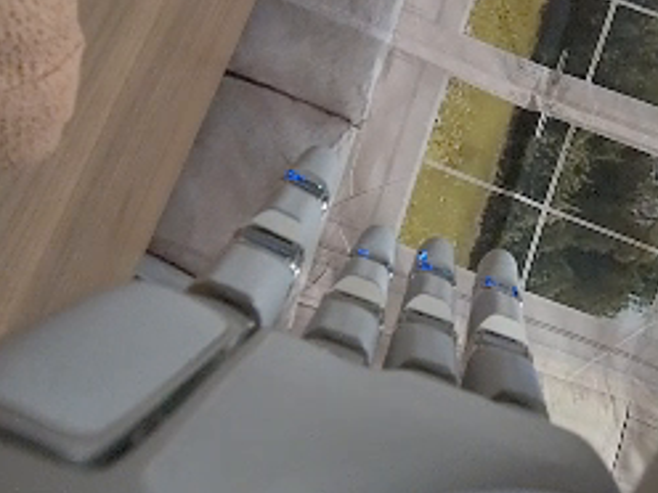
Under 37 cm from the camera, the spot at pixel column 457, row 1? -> No
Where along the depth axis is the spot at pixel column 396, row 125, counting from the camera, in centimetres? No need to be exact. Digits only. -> 54
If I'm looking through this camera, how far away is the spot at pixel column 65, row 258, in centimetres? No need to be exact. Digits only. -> 39
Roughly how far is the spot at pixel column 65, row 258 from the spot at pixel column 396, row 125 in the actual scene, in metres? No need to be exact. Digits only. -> 0.28
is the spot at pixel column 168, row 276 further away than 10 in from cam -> Yes
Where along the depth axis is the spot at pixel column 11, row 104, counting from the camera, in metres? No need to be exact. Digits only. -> 0.18
